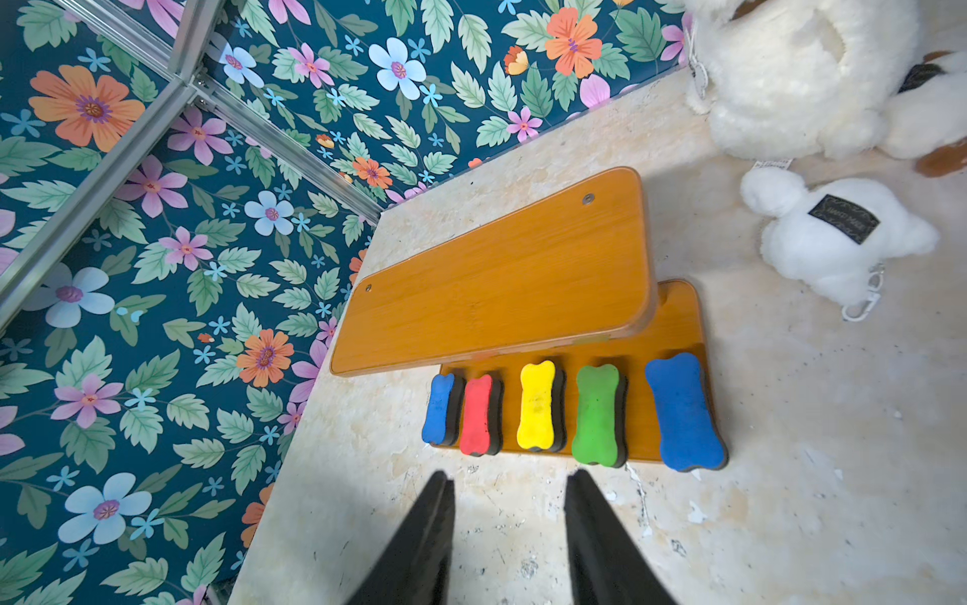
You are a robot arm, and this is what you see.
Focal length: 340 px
Question: fingertips to the blue end eraser, forward component along the gripper's pointing direction only (inches)? A rough figure will do.
Answer: 4 inches

Question: In which lateral direction, left or right, does the blue end eraser sit relative to the gripper?
Answer: Right

